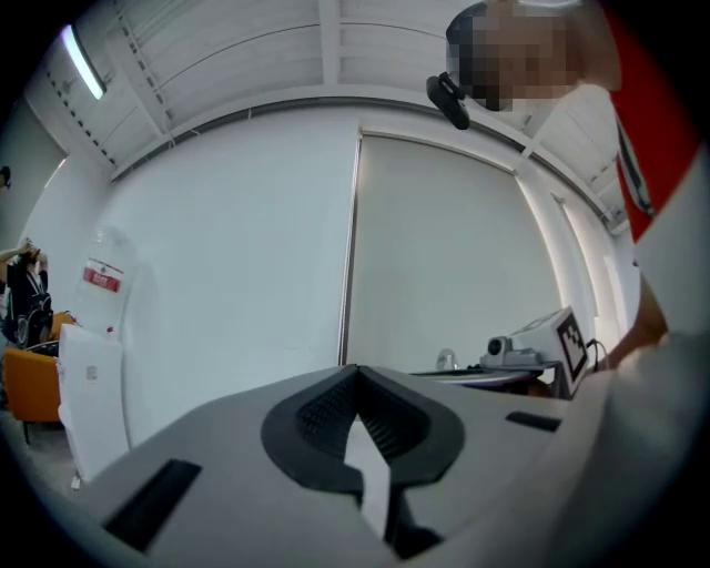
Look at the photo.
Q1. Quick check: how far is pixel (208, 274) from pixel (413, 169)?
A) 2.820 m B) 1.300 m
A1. B) 1.300 m

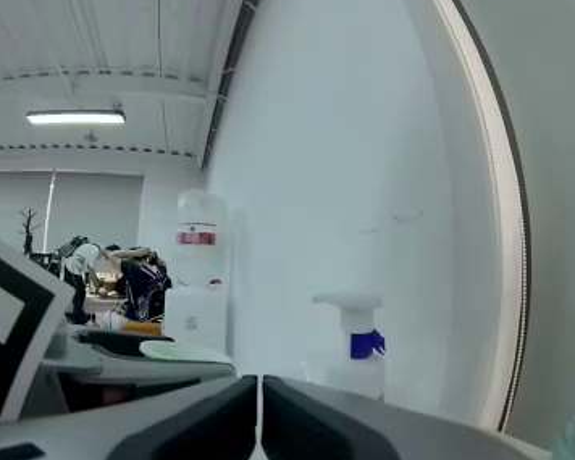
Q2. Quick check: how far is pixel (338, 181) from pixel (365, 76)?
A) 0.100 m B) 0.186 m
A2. B) 0.186 m

